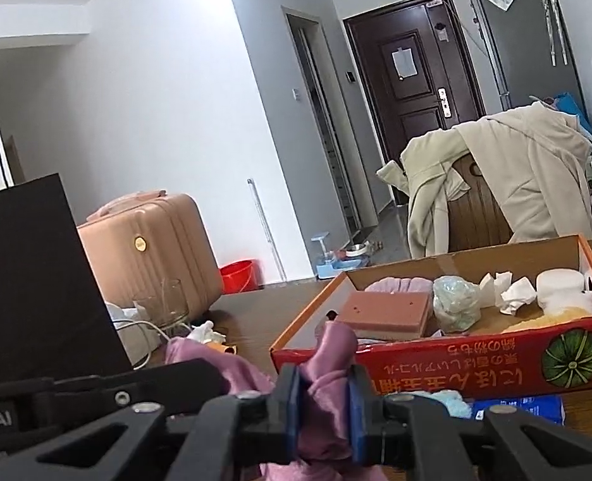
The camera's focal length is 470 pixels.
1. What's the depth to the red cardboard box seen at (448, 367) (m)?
0.38 m.
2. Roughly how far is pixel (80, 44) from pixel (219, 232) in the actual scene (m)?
2.01 m.
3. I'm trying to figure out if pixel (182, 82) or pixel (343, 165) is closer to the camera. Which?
Pixel (182, 82).
